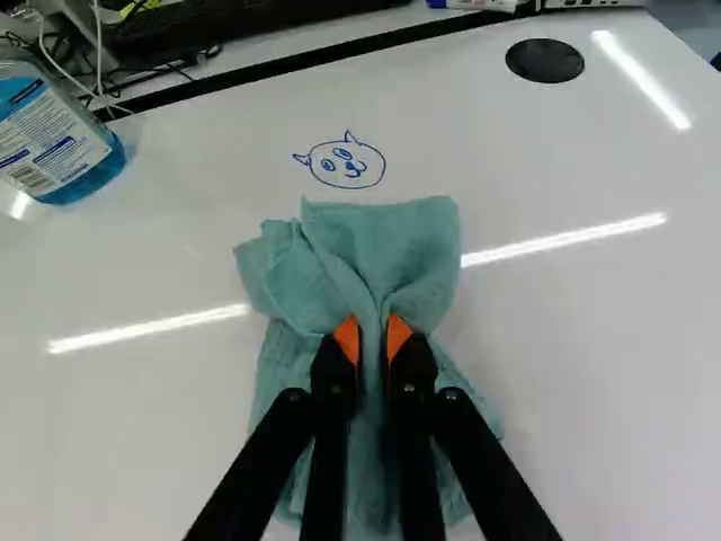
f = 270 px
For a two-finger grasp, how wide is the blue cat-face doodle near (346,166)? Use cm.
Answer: Around 7.4 centimeters, I'd say.
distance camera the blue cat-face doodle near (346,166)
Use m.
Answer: The camera is 0.284 meters from the blue cat-face doodle near (346,166).
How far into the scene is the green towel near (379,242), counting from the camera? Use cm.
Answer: Looks like 17.7 centimeters.
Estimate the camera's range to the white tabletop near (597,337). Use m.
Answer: Roughly 0.197 meters from the viewpoint.
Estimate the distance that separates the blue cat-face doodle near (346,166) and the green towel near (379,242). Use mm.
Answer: Straight line: 147 millimeters.
